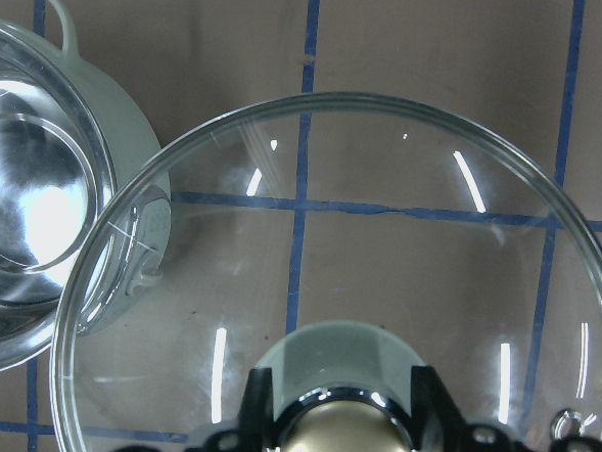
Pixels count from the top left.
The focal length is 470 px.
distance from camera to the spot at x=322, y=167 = 43 cm
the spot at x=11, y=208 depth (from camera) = 40 cm
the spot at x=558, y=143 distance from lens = 43 cm
